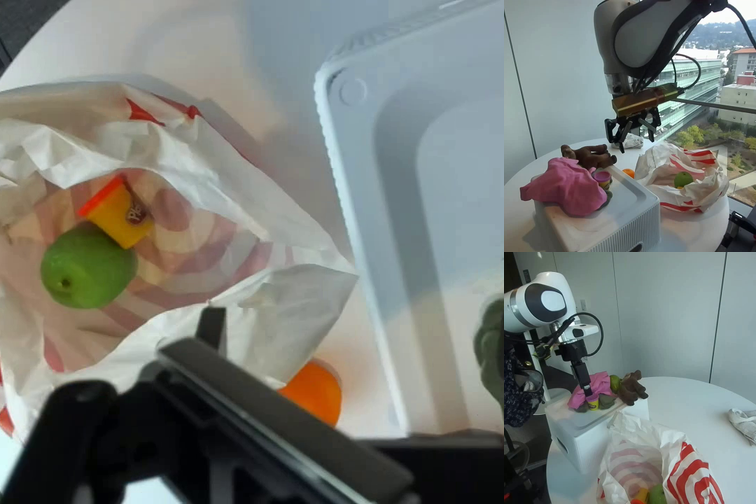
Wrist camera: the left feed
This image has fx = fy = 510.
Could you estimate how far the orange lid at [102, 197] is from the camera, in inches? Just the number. 18.6
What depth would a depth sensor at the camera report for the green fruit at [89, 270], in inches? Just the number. 18.8
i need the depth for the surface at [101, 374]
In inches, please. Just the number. 14.1
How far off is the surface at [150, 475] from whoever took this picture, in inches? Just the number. 4.4
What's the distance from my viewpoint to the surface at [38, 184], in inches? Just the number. 17.7
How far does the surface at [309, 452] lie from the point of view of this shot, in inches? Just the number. 3.2
